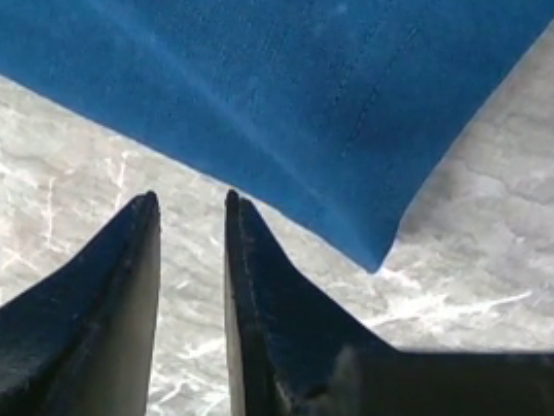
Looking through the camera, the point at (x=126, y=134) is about 20.9 centimeters away.
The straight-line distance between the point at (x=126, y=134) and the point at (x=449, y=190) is 8.3 centimeters.
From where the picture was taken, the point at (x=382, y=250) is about 19.5 centimeters away.
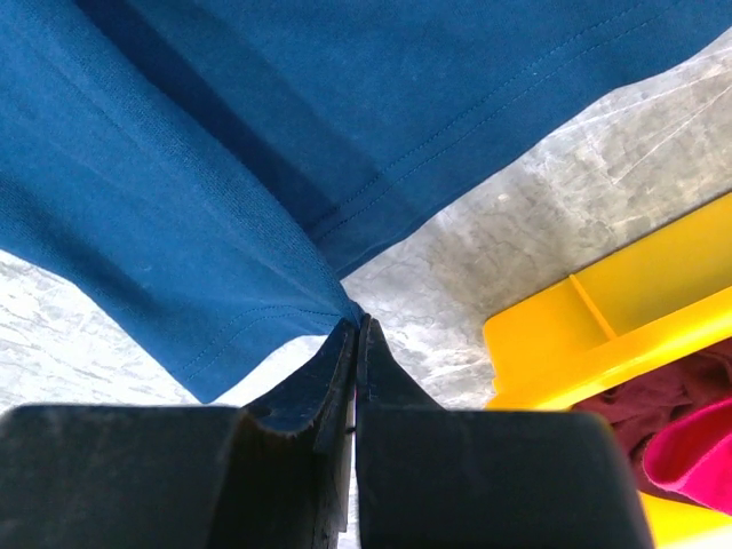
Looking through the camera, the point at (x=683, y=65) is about 15.6 centimeters away.
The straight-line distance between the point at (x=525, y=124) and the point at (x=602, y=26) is 3.7 centimeters.
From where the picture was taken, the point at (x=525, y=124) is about 16.2 centimeters away.
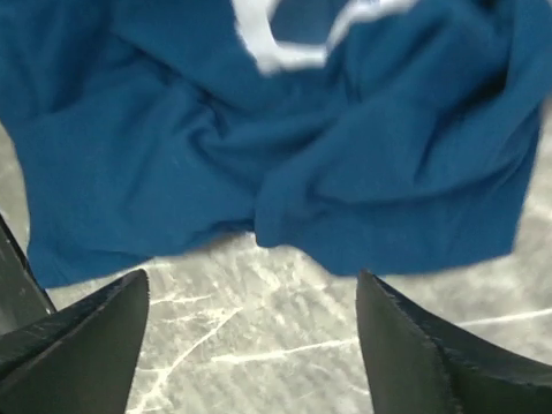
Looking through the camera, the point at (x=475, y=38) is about 22.7 centimeters away.
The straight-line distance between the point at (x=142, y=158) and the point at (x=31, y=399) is 25.4 centimeters.
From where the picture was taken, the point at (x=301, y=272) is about 32.5 centimeters away.
